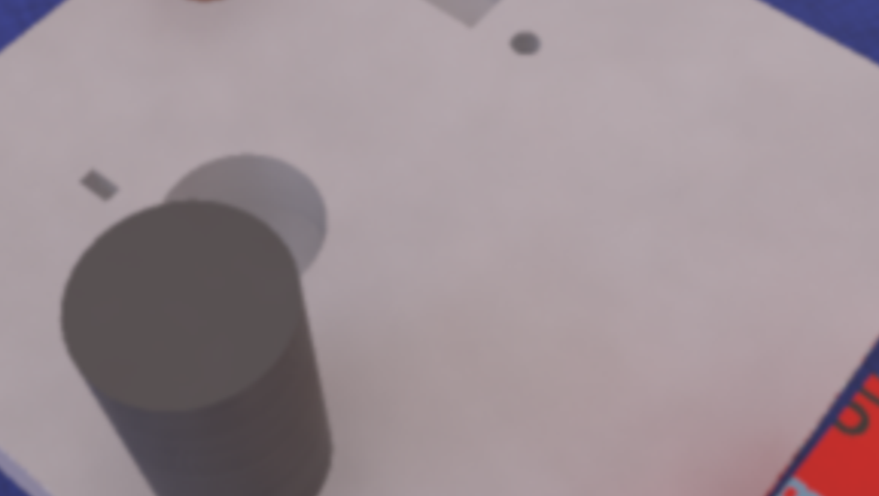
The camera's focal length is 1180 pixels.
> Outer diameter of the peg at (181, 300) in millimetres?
about 36 mm
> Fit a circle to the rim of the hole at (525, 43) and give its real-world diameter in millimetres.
about 7 mm
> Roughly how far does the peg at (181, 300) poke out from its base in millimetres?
about 62 mm
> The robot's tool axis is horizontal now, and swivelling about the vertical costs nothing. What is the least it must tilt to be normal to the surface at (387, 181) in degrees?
about 90°
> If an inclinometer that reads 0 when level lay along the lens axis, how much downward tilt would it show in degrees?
about 59°
